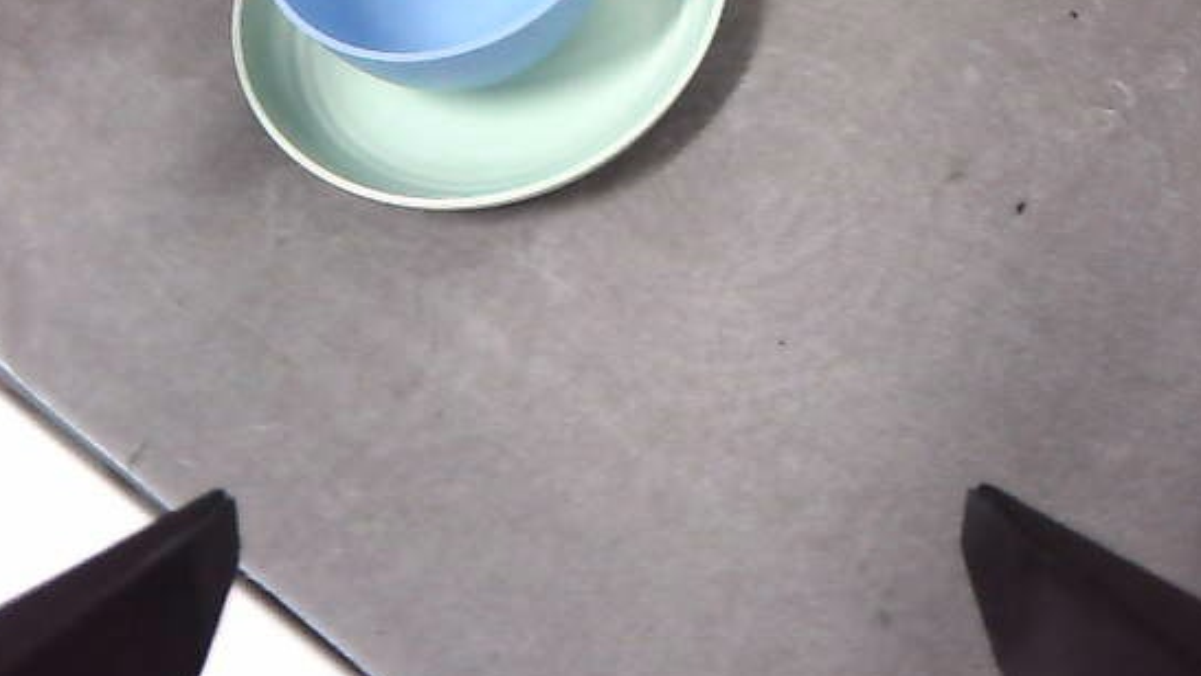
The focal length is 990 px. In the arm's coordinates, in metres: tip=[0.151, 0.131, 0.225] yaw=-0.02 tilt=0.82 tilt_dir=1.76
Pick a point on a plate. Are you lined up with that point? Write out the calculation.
Plate: pixel (501, 143)
Spot straight below the gripper: (740, 648)
Error right in the image ≈ -0.083 m
Error up in the image ≈ 0.183 m
Image right, in the arm's axes = (cos(yaw), sin(yaw)) = (cos(-0.02), sin(-0.02)) = (1.000, -0.020)
Image up, in the arm's axes = (-sin(yaw), cos(yaw)) = (0.020, 1.000)
Move = error right × image right + error up × image up = -0.083 × (1.000, -0.020) + 0.183 × (0.020, 1.000) = (-0.079, 0.185) m
New position = tip + move = (0.151, 0.131) + (-0.079, 0.185) = (0.072, 0.316) m
Distance to move = √((-0.079)² + 0.185²) = 0.201 m
Lined up (within 0.02 m)? 0.201 ≥ 0.02, so no
